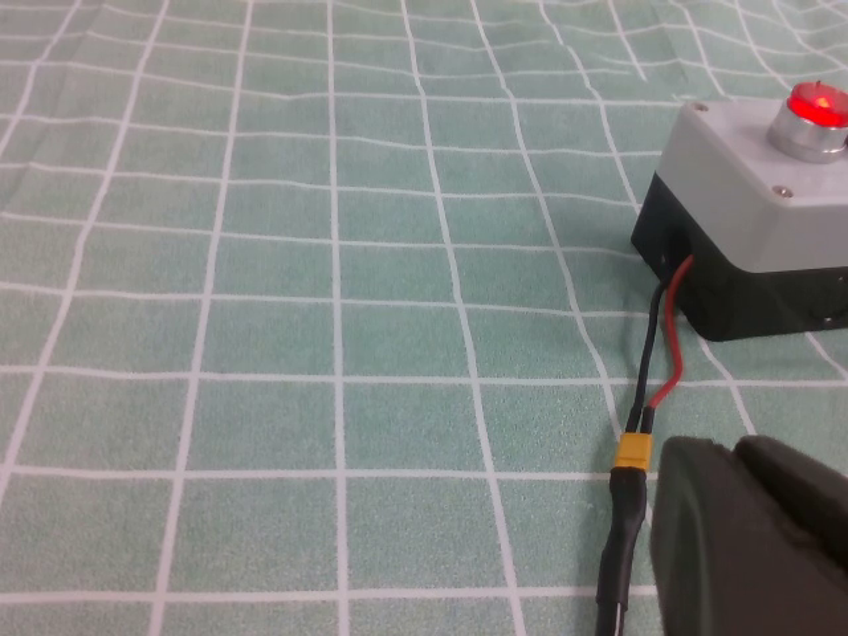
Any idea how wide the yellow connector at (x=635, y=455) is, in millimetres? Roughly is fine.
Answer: 11 mm.
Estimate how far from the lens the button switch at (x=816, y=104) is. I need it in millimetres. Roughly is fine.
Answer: 288 mm.
